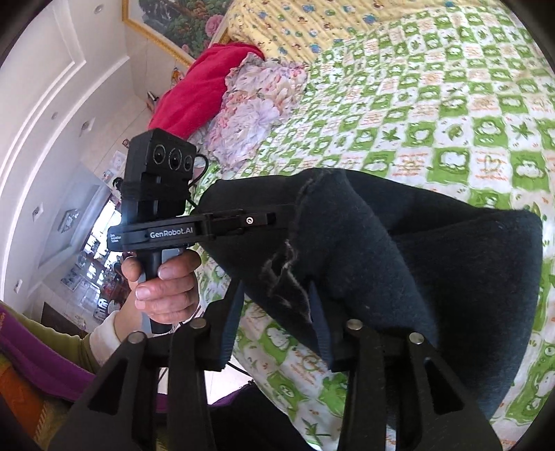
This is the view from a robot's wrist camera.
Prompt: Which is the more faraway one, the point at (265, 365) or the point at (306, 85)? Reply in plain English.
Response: Probably the point at (306, 85).

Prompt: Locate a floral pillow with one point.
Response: (257, 104)

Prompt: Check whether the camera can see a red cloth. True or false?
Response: true

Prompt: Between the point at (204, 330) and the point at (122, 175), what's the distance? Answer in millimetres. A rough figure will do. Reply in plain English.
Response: About 2861 mm, straight-line.

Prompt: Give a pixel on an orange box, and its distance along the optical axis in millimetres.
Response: I'd need a view that shows the orange box, and this one doesn't.

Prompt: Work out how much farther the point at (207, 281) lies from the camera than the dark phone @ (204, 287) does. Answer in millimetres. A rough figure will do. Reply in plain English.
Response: I'd need a view that shows the dark phone, and this one doesn't.

